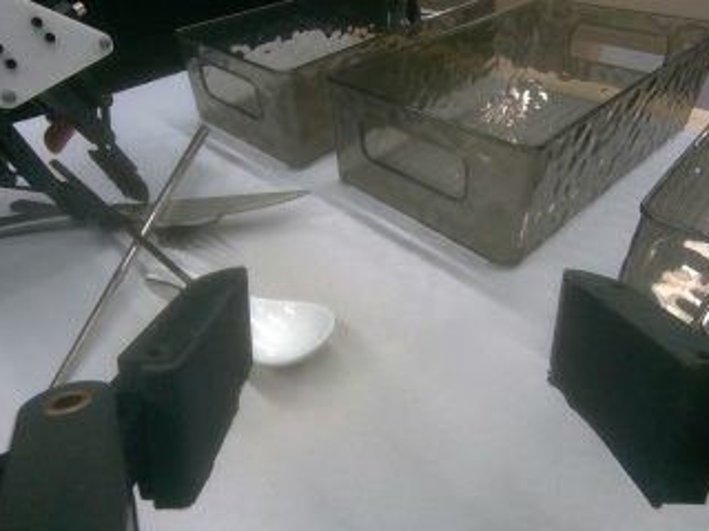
The Euclidean distance from the spoon seen at column 289, row 330 to the point at column 224, row 125 measures 25.0 cm.
From the lens, the spoon seen at column 289, row 330 is about 23.6 cm away.
From where the picture was taken, the point at column 408, row 248 is about 29.2 cm away.
The nearer to the camera, of the point at column 306, row 129 and the point at column 242, row 350, is the point at column 242, row 350.
As far as I can tell, the point at column 422, row 483 is 18.6 cm from the camera.
As far as I can tell, the point at column 224, row 125 is 41.7 cm from the camera.
